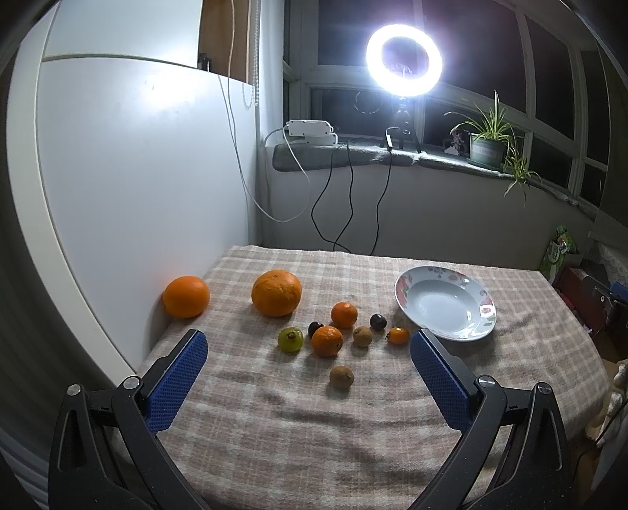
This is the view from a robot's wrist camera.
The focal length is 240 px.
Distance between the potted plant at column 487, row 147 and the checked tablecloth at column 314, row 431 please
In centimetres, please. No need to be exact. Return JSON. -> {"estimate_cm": 90}
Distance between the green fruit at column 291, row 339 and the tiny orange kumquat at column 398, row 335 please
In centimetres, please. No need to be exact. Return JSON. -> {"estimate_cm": 14}
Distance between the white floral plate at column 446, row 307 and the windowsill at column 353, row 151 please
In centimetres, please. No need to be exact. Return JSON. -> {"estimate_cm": 49}
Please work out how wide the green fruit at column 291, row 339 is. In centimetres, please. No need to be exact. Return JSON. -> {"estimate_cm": 3}
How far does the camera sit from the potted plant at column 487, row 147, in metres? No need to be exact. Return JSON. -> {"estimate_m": 0.59}
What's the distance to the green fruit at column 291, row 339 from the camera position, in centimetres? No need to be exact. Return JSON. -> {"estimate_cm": 28}
